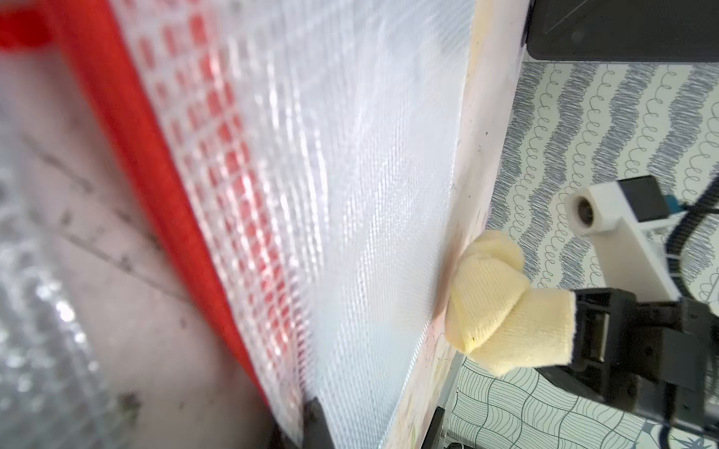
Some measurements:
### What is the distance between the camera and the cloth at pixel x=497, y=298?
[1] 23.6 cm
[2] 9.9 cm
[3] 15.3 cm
[1]

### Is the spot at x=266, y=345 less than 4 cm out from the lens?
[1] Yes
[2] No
[2]

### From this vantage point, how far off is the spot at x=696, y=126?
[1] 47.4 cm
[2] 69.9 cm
[1]

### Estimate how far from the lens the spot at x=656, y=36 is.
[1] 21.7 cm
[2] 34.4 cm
[2]

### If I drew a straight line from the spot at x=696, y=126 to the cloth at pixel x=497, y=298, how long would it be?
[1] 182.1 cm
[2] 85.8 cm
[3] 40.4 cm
[3]

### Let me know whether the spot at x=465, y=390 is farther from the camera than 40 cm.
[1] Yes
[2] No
[1]

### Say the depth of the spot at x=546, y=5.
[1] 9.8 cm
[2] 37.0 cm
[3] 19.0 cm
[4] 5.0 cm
[2]

